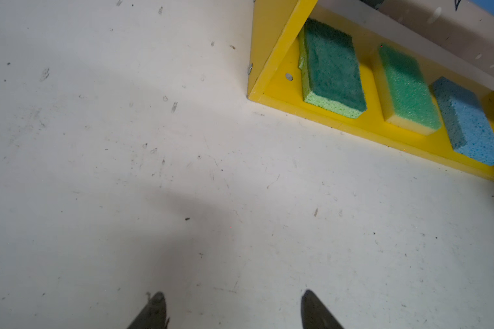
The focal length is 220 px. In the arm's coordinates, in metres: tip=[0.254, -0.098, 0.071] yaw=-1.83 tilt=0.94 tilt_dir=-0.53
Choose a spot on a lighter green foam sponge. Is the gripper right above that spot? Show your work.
Lighter green foam sponge: pixel (410, 109)
Going straight down, the gripper lands at: (202, 293)
Offset right in the picture ≈ 0.232 m
Offset up in the picture ≈ 0.179 m
Picture right, in the arm's axes = (cos(yaw), sin(yaw)) = (cos(-1.83), sin(-1.83)) = (-0.256, -0.967)
Picture up, in the arm's axes = (-sin(yaw), cos(yaw)) = (0.967, -0.256)
Move = offset right × picture right + offset up × picture up = 0.232 × (-0.256, -0.967) + 0.179 × (0.967, -0.256) = (0.114, -0.270) m
Goal = tip + move = (0.254, -0.098) + (0.114, -0.270) = (0.368, -0.368) m
Distance to move = √(0.114² + (-0.270)²) = 0.293 m
Lined up (within 0.02 m)? 0.293 ≥ 0.02, so no
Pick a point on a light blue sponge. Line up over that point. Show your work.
Light blue sponge: pixel (470, 132)
Going straight down, the gripper lands at: (202, 293)
Offset right in the picture ≈ 0.352 m
Offset up in the picture ≈ 0.176 m
Picture right, in the arm's axes = (cos(yaw), sin(yaw)) = (cos(-1.83), sin(-1.83)) = (-0.256, -0.967)
Picture up, in the arm's axes = (-sin(yaw), cos(yaw)) = (0.967, -0.256)
Move = offset right × picture right + offset up × picture up = 0.352 × (-0.256, -0.967) + 0.176 × (0.967, -0.256) = (0.080, -0.385) m
Goal = tip + move = (0.254, -0.098) + (0.080, -0.385) = (0.334, -0.483) m
Distance to move = √(0.080² + (-0.385)²) = 0.393 m
Lined up already (within 0.02 m)? 0.393 ≥ 0.02, so no
